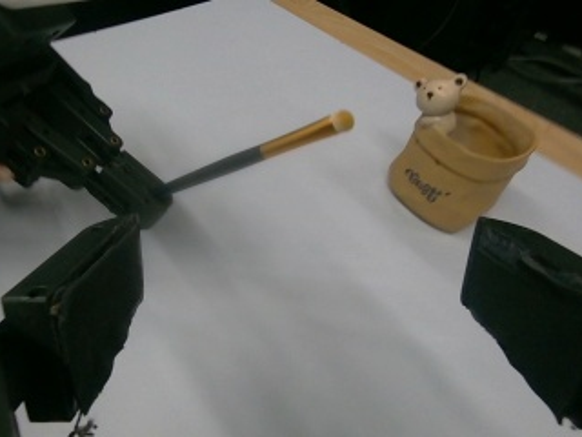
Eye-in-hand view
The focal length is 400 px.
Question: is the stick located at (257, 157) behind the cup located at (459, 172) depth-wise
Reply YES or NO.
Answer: NO.

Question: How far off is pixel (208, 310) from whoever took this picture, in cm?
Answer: About 25.8 centimeters.

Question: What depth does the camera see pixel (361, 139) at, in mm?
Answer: About 386 millimeters.

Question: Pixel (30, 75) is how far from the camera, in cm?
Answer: About 18.9 centimeters.

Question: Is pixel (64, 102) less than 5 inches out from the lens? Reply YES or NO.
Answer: NO.

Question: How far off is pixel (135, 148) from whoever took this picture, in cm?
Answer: About 35.3 centimeters.

